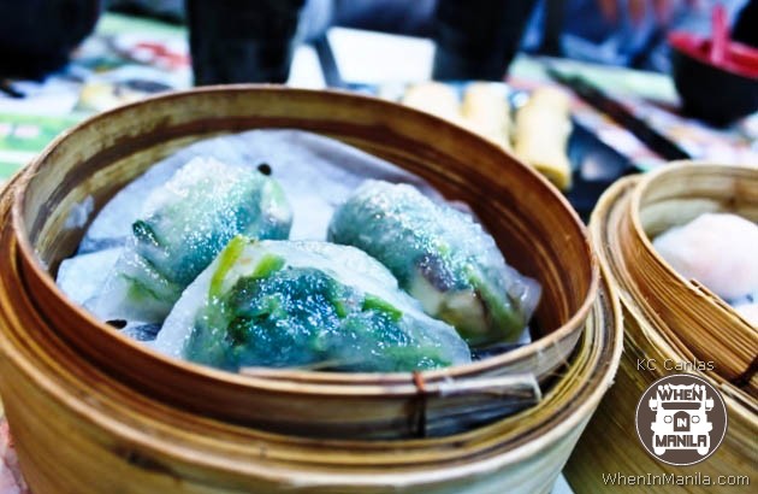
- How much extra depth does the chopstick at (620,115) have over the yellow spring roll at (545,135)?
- around 9.1 cm
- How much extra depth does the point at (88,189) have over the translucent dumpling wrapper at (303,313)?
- around 4.9 cm
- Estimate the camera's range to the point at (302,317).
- around 28.0 cm
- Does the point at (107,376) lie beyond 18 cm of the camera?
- yes
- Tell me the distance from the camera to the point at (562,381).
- around 28.0 cm
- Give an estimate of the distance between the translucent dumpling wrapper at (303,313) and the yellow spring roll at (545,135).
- around 25.1 cm
